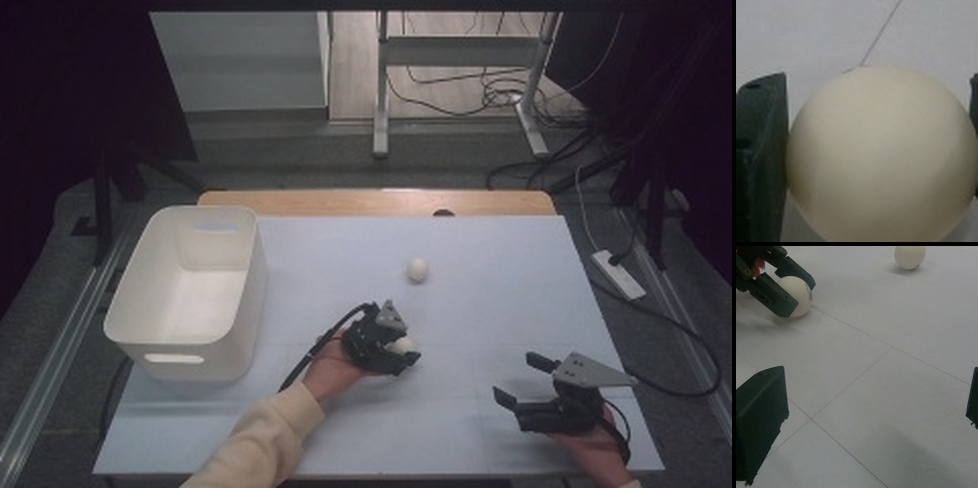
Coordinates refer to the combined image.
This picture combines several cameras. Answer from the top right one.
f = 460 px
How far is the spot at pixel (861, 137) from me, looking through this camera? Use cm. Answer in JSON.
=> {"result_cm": 8.5}
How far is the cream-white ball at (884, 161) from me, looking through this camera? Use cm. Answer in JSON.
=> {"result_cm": 8.3}
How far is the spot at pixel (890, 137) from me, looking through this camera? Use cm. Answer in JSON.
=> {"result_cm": 8.5}
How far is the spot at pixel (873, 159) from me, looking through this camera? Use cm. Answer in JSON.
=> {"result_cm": 8.4}
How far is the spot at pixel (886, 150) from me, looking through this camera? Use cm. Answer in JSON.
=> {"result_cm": 8.4}
